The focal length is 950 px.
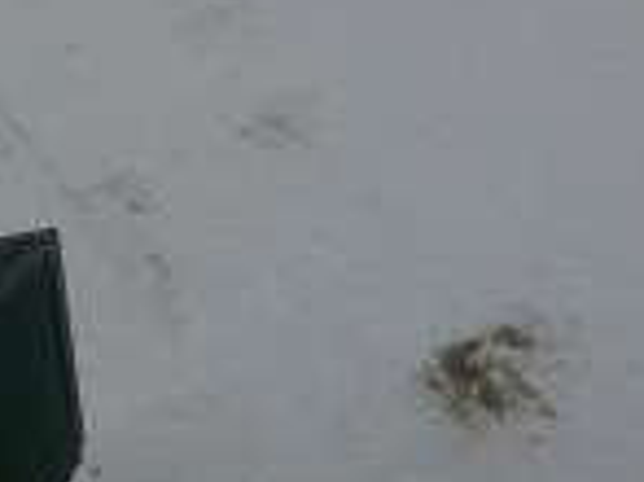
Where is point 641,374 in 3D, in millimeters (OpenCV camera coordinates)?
(57, 24, 163)

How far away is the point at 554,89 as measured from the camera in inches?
8.31

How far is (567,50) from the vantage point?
8.66 inches

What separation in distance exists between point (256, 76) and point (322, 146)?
27 millimetres

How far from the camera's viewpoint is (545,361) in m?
0.166

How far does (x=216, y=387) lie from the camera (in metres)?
0.165

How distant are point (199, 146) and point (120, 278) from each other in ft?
0.117

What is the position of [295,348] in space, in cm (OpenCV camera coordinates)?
(-0.4, 1.9, 16.9)

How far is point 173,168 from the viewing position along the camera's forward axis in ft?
0.650

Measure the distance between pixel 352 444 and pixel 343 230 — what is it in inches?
1.81

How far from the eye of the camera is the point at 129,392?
0.541 ft

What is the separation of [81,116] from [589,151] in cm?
10.8

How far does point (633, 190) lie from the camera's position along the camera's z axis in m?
0.191

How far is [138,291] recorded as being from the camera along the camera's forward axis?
17.8 centimetres

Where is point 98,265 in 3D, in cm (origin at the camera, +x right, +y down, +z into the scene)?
(-4.1, 0.4, 18.3)

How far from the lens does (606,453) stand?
0.504 ft

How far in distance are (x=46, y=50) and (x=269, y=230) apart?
0.075 m
